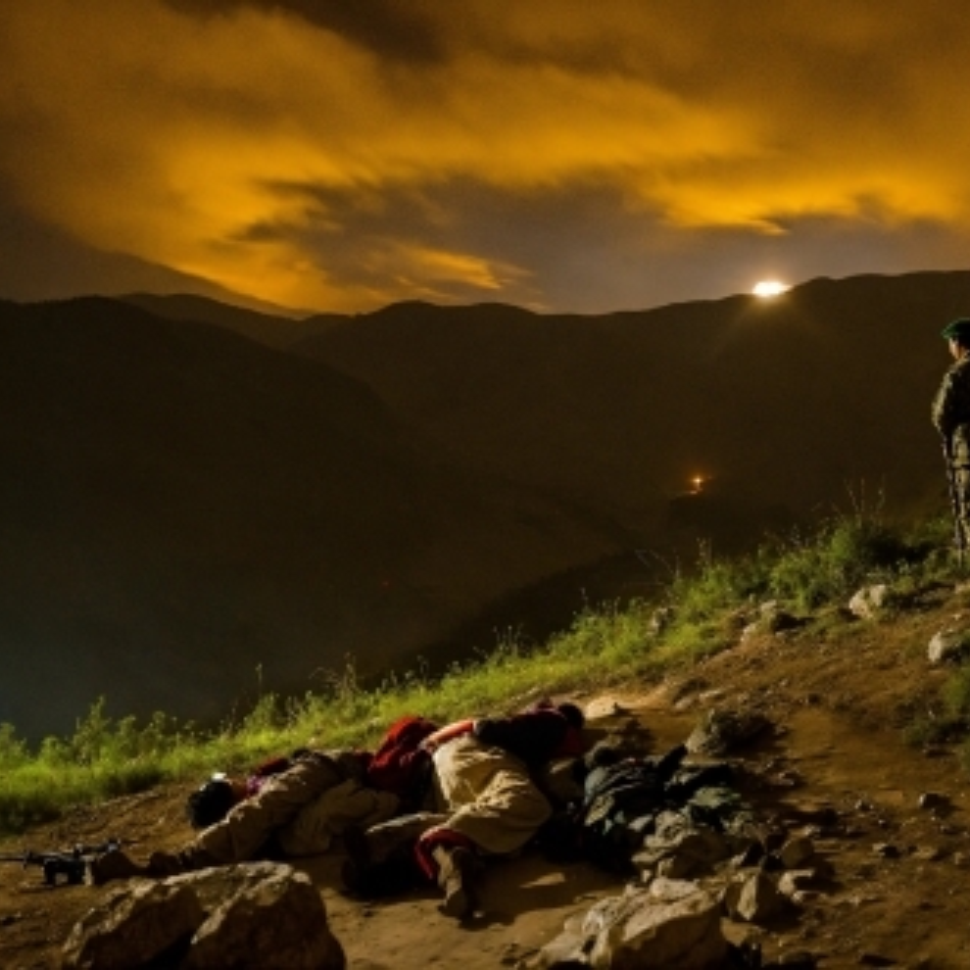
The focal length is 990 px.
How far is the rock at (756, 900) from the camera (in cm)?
427.0
